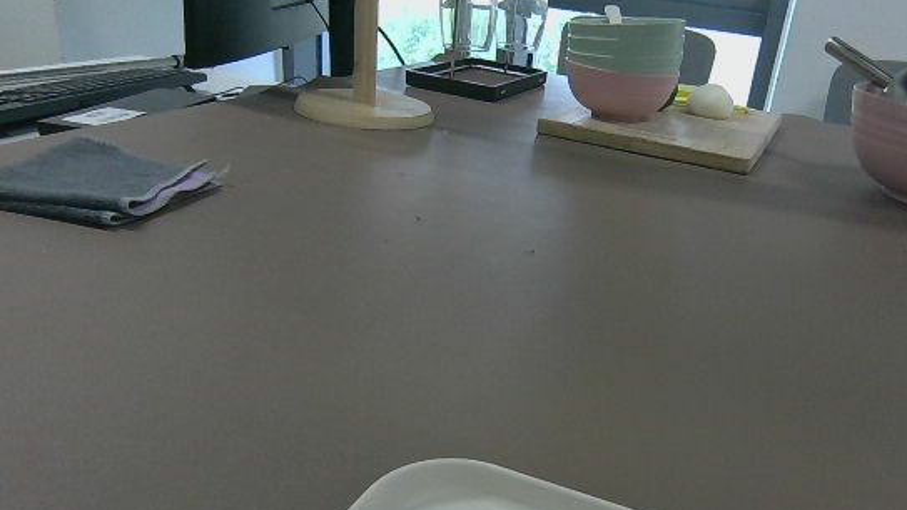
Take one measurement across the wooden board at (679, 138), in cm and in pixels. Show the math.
True size ≈ 24.6 cm
Edge pixels: (546, 134), (766, 142)
Size in pixels = √((766 − 546)² + (142 − 134)²) = 220 px
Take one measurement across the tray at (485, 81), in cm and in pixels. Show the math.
True size ≈ 17.1 cm
Edge pixels: (410, 68), (534, 88)
Size in pixels = √((534 − 410)² + (88 − 68)²) = 126 px
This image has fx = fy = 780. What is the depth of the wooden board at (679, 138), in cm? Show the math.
Depth = focal length × true size ÷ size in pixels = 780 × 24.6 ÷ 220 = 87.2 cm
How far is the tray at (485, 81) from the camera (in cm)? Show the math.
Depth = focal length × true size ÷ size in pixels = 780 × 17.1 ÷ 126 = 105.9 cm
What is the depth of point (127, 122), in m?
0.70
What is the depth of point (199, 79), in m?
1.21
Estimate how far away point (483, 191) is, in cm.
63.8
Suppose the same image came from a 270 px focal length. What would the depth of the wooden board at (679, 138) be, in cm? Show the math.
Depth = focal length × true size ÷ size in pixels = 270 × 24.6 ÷ 220 = 30.2 cm
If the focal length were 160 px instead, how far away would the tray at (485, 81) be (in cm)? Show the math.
Depth = focal length × true size ÷ size in pixels = 160 × 17.1 ÷ 126 = 21.7 cm
